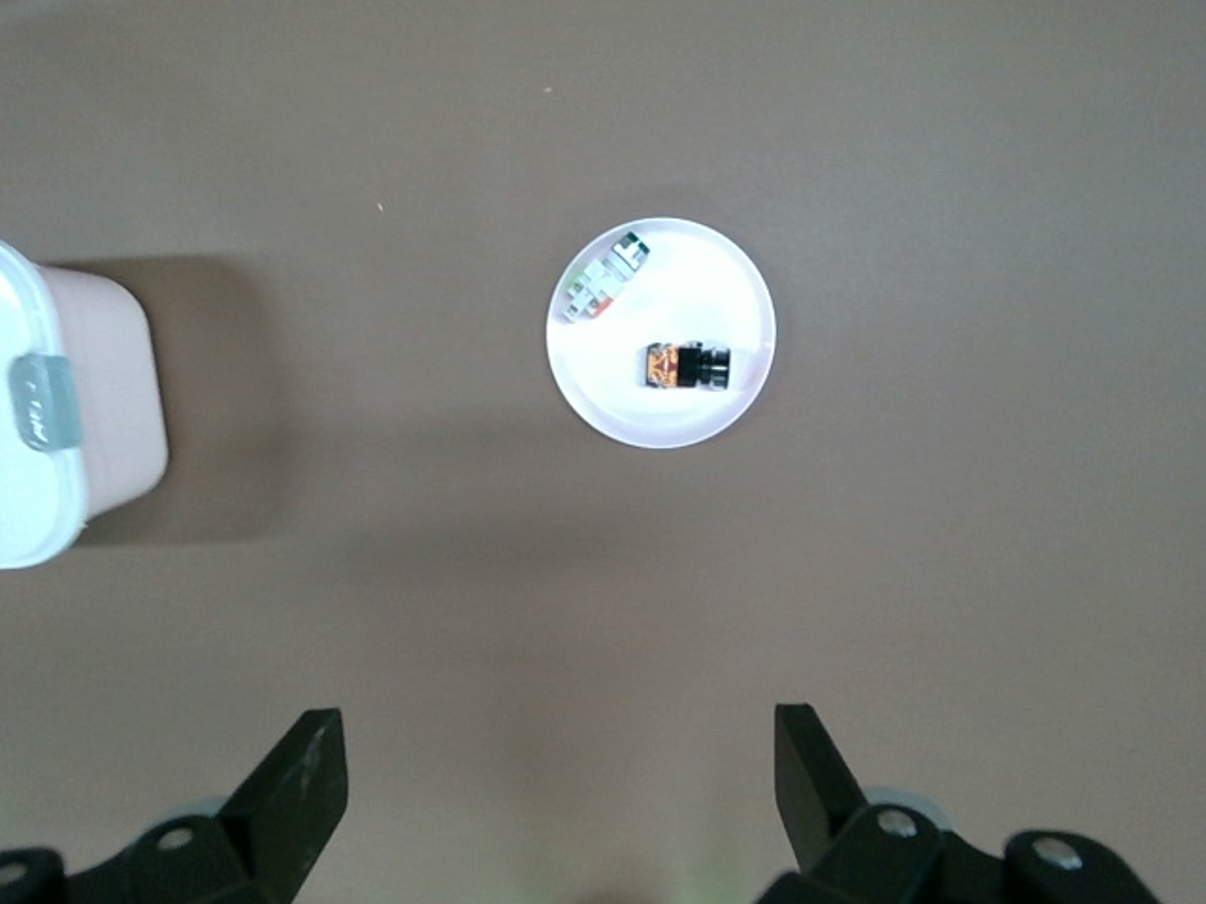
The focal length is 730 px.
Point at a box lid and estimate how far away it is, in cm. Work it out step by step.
Pixel: (44, 484)
Endpoints: (43, 281), (43, 562)
Span in the image = 562 − 281 = 281 px
Physical span ≈ 20.1 cm
Distance from the camera = focal length × physical span / span in the image = 730 × 20.1 / 281 = 52.2 cm
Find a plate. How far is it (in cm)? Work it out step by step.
Pixel: (698, 290)
Endpoints: (547, 333), (775, 333)
Span in the image = 775 − 547 = 228 px
Physical span ≈ 18.5 cm
Distance from the camera = focal length × physical span / span in the image = 730 × 18.5 / 228 = 59.2 cm
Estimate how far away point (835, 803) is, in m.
0.114
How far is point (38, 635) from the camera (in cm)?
70.7
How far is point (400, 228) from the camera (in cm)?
61.0
